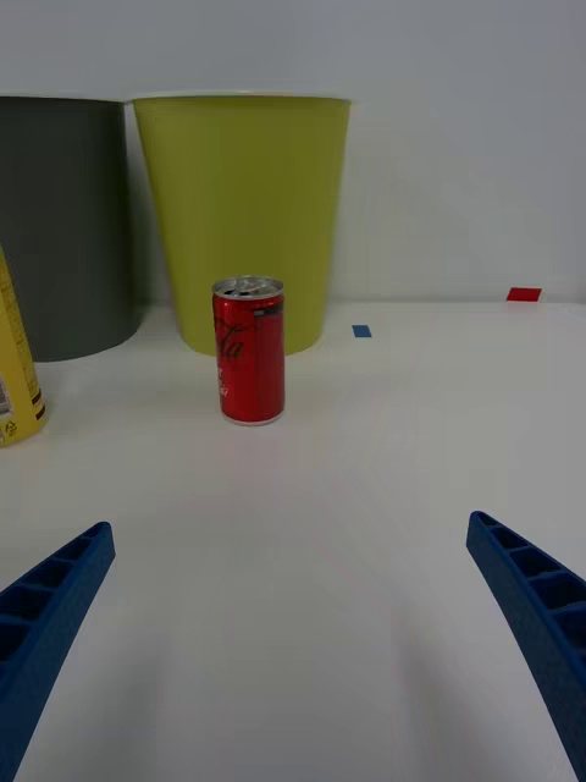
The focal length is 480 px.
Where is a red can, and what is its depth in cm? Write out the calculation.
Pixel: (248, 351)
Opposite edges: (247, 276), (250, 423)
Apparent span = √((250 - 247)² + (423 - 276)²) = 147 px
True span ≈ 11.1 cm
Distance = focal length × true span / apparent span = 480 × 11.1 / 147 = 36.2 cm
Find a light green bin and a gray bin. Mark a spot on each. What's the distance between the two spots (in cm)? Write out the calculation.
Light green bin: pixel (238, 216), depth ≈ 40.3 cm
Gray bin: pixel (61, 226), depth ≈ 41.7 cm
Difference across the image ≈ 15.7 cm
Depth difference = 41.7 - 40.3 = 1.4 cm
Straight-line distance = √(difference across the image² + depth difference²) = √(15.7² + 1.4²) = 15.8 cm
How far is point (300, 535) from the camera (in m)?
0.274
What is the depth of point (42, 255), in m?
0.418
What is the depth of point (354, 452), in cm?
34.5
